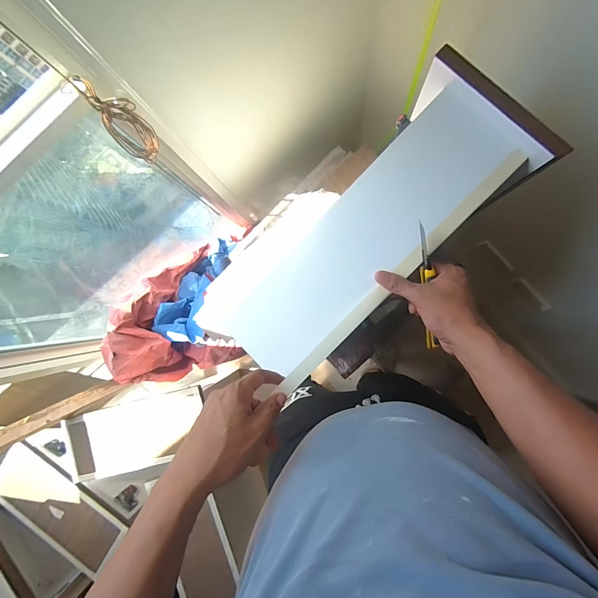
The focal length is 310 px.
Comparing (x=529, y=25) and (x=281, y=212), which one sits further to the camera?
(x=281, y=212)

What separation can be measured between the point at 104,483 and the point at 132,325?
1.695ft

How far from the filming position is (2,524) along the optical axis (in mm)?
972

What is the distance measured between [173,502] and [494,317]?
135.2 cm

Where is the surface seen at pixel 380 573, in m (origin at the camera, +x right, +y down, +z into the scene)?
(0.053, 0.180, 0.203)

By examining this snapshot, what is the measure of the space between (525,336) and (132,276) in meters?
1.50

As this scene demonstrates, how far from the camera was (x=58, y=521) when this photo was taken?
0.96 m

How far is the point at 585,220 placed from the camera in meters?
0.75

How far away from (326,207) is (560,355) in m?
1.02

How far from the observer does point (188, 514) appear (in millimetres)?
271

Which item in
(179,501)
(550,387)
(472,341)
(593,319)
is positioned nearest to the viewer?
(179,501)

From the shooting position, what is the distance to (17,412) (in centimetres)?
125.1

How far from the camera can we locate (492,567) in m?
0.20

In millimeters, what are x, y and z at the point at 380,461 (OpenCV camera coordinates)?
(70, 139, 267)

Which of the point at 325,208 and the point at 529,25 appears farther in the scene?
the point at 325,208

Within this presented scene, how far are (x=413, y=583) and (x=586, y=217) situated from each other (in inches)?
35.39

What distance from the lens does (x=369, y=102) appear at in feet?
3.19

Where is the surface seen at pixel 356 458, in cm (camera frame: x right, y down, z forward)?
(5.1, 14.3, 27.9)

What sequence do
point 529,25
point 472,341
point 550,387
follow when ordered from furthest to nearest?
point 529,25 → point 472,341 → point 550,387

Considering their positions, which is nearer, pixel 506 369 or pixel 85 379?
pixel 506 369

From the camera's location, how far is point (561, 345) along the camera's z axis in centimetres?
108.5

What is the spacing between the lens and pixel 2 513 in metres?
0.97

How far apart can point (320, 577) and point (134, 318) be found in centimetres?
98.1
